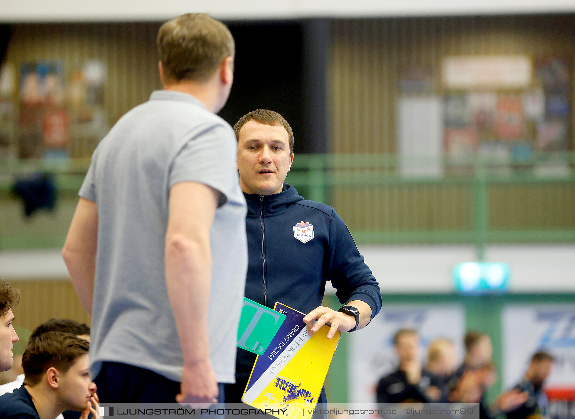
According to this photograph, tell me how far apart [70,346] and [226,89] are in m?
2.43

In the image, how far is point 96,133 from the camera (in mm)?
20437

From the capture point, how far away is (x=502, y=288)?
1670cm

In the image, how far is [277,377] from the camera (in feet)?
14.0

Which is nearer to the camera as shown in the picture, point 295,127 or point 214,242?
point 214,242

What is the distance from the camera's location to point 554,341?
16625 millimetres

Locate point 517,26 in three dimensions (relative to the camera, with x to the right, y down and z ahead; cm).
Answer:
(359, -286, 2005)

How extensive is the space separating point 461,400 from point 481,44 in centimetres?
861

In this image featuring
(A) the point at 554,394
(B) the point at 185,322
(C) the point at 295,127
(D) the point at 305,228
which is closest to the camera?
(B) the point at 185,322

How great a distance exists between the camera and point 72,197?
18453 mm

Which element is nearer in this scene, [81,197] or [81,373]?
[81,197]

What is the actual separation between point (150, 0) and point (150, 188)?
15887mm

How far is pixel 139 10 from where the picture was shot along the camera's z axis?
18734 millimetres

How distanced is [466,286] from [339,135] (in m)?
4.21

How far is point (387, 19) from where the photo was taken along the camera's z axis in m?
20.2

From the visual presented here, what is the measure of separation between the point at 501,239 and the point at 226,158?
14.9 metres

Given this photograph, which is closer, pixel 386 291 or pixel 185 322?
pixel 185 322

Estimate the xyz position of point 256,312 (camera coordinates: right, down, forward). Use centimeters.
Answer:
(-10, 35, 432)

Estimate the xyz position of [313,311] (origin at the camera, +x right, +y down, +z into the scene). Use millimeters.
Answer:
(85, 336, 4227)

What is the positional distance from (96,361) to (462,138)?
16.9m

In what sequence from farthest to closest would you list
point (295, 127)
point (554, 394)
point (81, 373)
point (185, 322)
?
1. point (295, 127)
2. point (554, 394)
3. point (81, 373)
4. point (185, 322)

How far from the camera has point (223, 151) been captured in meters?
3.17

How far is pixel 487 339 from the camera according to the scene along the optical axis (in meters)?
14.3
